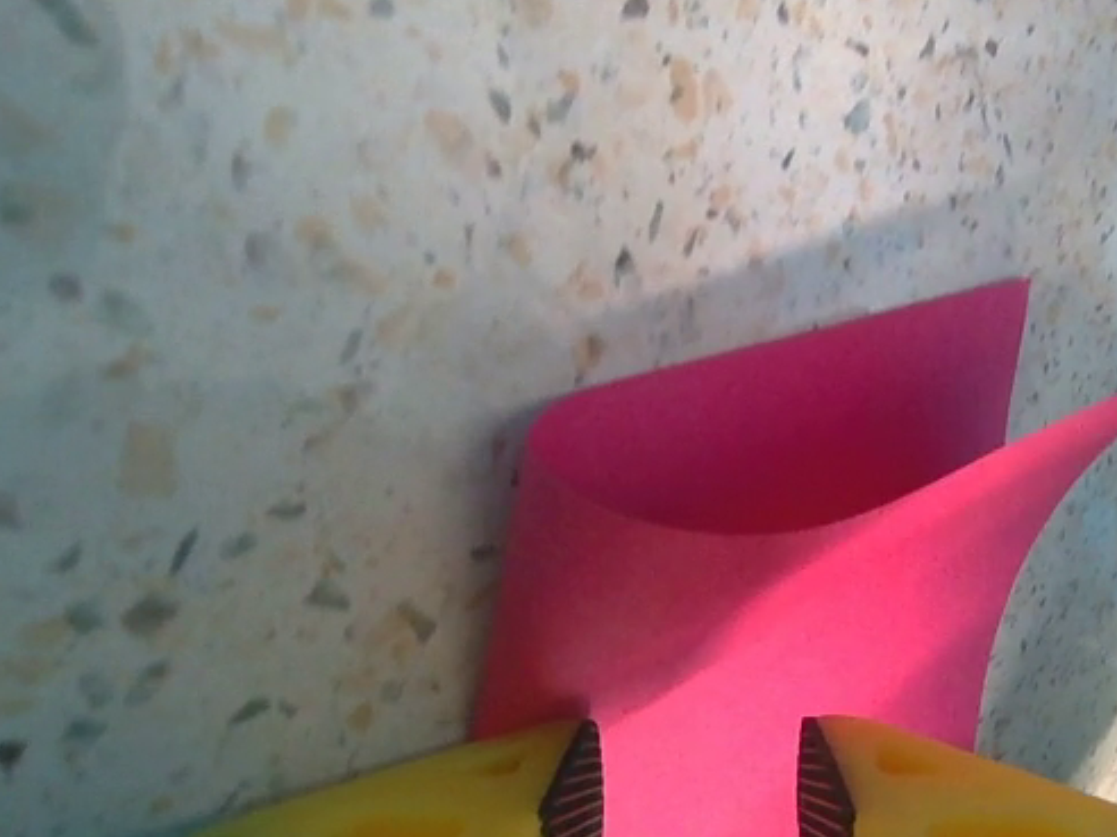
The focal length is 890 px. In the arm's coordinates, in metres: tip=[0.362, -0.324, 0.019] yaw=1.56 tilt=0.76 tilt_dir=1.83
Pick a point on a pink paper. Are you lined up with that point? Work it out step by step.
Pink paper: pixel (777, 534)
Spot straight below the gripper: (649, 724)
Error right in the picture ≈ 0.019 m
Error up in the picture ≈ 0.018 m
Picture right, in the arm's axes = (cos(yaw), sin(yaw)) = (cos(1.56), sin(1.56)) = (0.011, 1.000)
Picture up, in the arm's axes = (-sin(yaw), cos(yaw)) = (-1.000, 0.011)
Move = error right × picture right + error up × picture up = 0.019 × (0.011, 1.000) + 0.018 × (-1.000, 0.011) = (-0.018, 0.019) m
Target = tip + move = (0.362, -0.324) + (-0.018, 0.019) = (0.344, -0.305) m
Length of the move = √((-0.018)² + 0.019²) = 0.026 m
Lined up (within 0.02 m)? 0.026 ≥ 0.02, so no
